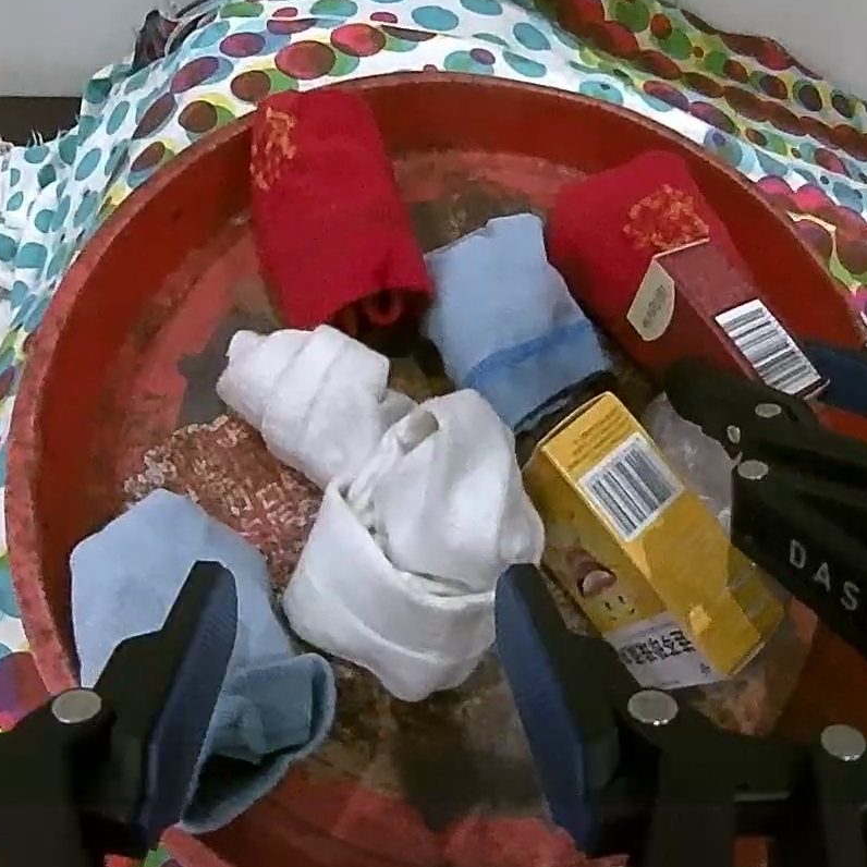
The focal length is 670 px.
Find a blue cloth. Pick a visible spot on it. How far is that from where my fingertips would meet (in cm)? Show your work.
Where the fingertips would meet: pixel (362, 570), depth ≈ 13.1 cm
Blue cloth: pixel (504, 321), depth ≈ 20.8 cm
Ahead = object depth − fingertip depth = 20.8 − 13.1 = 7.7 cm
Right of the fingertips ≈ 4.5 cm
Down from the fingertips ≈ -5.8 cm
Distance = √(ahead² + right² + down²) = √(7.7² + 4.5² + (-5.8)²) = 10.6 cm
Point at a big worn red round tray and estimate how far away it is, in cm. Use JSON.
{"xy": [414, 847], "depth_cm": 16.9}
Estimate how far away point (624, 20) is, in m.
0.352
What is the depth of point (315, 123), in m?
0.216
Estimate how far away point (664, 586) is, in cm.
16.0
